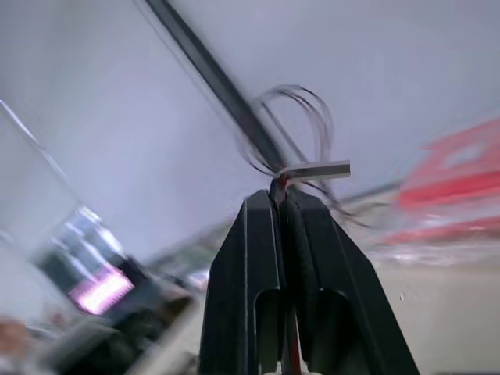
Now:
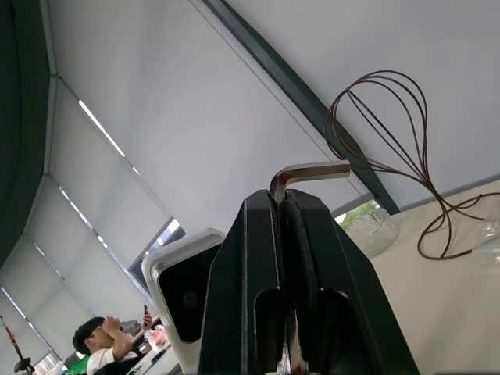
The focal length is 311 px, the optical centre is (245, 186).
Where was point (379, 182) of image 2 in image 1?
hidden
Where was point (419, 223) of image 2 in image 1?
hidden
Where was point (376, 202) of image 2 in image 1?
hidden
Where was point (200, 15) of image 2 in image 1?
out of view
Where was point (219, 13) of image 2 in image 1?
out of view
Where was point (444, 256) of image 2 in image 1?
hidden
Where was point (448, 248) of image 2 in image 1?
hidden
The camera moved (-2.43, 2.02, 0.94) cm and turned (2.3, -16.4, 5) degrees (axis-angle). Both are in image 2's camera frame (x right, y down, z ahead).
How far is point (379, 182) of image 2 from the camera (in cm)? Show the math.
Same point in image 1: hidden, so can't triangulate
Depth by eye ≈ 97.6 cm
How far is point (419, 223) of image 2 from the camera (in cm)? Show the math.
Same point in image 1: hidden, so can't triangulate
Depth by eye ≈ 59.9 cm
